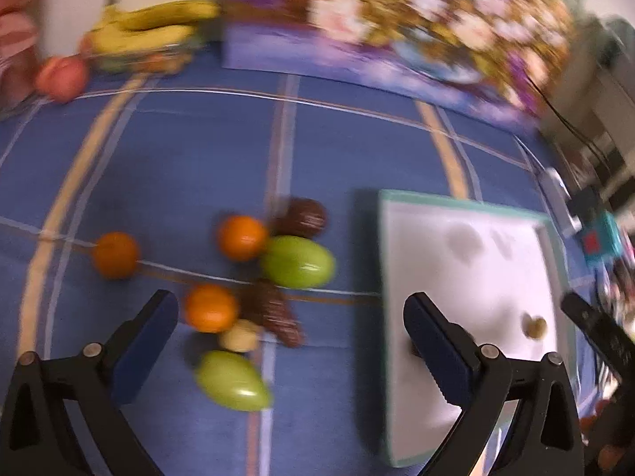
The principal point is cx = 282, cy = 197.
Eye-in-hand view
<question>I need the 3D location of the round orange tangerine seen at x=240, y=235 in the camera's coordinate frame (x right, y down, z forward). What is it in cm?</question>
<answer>(-3.4, 1.7, 19.4)</answer>
